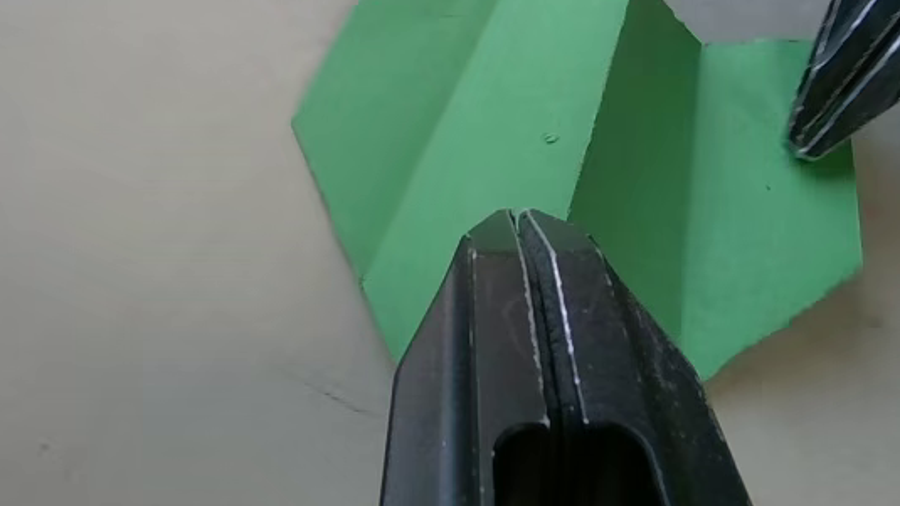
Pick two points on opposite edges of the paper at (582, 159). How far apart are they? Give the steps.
Physical size ~ 13.6 cm
Opposite edges: (300, 143), (854, 176)
Size in the image = sqrt((854 - 300)**2 + (176 - 143)**2) = 555 px
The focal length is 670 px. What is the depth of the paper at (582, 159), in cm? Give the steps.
Distance = focal length * physical size / size in the image = 670 * 13.6 / 555 = 16.4 cm
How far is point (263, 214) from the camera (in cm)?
15.5
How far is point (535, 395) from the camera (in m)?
0.06
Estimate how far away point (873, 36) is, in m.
0.14
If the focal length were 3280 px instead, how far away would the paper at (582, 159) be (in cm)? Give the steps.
Distance = focal length * physical size / size in the image = 3280 * 13.6 / 555 = 80.4 cm
